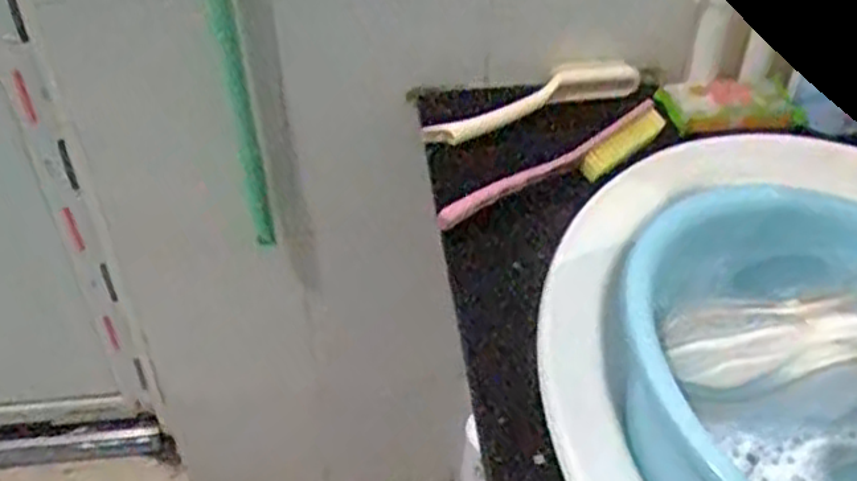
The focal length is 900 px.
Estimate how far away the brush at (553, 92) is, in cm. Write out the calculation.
Edge pixels: (421, 130), (637, 68)
Real size across the view ≈ 20.6 cm
Size in the image = √((637 − 421)² + (130 − 68)²) = 225 px
Depth = focal length × real size / size in the image = 900 × 20.6 / 225 = 82.4 cm
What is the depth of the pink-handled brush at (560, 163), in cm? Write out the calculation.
Edge pixels: (438, 224), (652, 109)
Real size across the view ≈ 20.3 cm
Size in the image = √((652 − 438)² + (224 − 109)²) = 243 px
Depth = focal length × real size / size in the image = 900 × 20.3 / 243 = 75.2 cm
